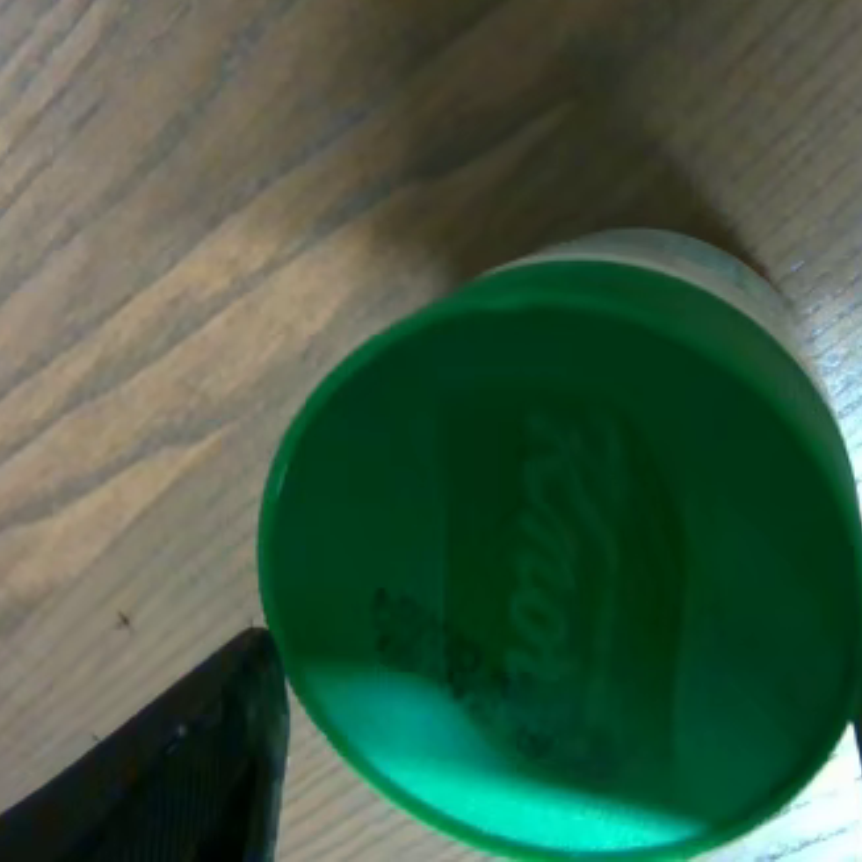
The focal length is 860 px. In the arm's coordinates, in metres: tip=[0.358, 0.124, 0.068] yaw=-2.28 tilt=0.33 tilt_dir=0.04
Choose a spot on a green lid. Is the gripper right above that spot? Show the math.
Green lid: pixel (568, 568)
Spot straight below the gripper: (548, 697)
Offset right in the image: about 0.004 m
Offset up in the image: about 0.019 m
Image right, in the arm's axes = (cos(yaw), sin(yaw)) = (cos(-2.28), sin(-2.28)) = (-0.651, -0.759)
Image up, in the arm's axes = (-sin(yaw), cos(yaw)) = (0.759, -0.651)
Move = offset right * image right + offset up * image up = 0.004 * (-0.651, -0.759) + 0.019 * (0.759, -0.651) = (0.012, -0.015) m
New position = tip + move = (0.358, 0.124) + (0.012, -0.015) = (0.370, 0.109) m
Distance to move = sqrt(0.012^2 + (-0.015)^2) = 0.019 m
Lined up (within 0.02 m)? 0.019 < 0.02, so yes
